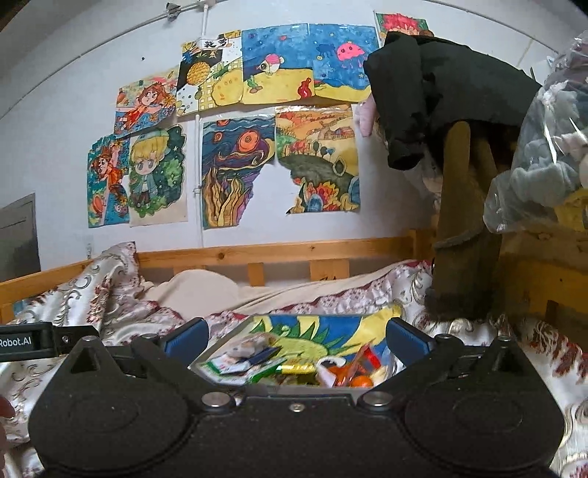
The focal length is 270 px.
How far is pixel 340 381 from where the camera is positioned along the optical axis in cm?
36.0

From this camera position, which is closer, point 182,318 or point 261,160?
point 182,318

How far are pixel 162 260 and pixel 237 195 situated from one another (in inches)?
13.05

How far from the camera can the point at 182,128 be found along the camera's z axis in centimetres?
84.5

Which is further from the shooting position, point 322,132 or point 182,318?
point 322,132

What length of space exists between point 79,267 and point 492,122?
43.92 inches

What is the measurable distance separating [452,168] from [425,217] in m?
0.452

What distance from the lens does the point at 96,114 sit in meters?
0.849

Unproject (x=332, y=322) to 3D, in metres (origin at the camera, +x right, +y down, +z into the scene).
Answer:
(0.077, 0.151, 0.589)

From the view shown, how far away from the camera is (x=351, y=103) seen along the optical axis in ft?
2.663

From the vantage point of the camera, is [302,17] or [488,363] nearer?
[488,363]

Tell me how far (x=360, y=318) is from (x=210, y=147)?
2.345ft

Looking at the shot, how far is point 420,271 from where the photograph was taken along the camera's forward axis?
1.887ft

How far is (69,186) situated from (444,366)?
139.1 centimetres

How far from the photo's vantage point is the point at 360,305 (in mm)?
640

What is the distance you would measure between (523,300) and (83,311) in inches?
36.65

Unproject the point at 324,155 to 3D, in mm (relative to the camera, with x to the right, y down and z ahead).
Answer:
(88, -314, 839)

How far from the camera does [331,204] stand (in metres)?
0.859

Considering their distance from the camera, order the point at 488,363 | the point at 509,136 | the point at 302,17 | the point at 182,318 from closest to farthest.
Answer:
the point at 488,363
the point at 509,136
the point at 182,318
the point at 302,17

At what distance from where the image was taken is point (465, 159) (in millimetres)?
383

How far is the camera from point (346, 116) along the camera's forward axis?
818 mm

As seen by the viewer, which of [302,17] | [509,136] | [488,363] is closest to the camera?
[488,363]

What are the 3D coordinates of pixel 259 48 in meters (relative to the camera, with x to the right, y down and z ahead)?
(-0.138, -0.746, 0.790)
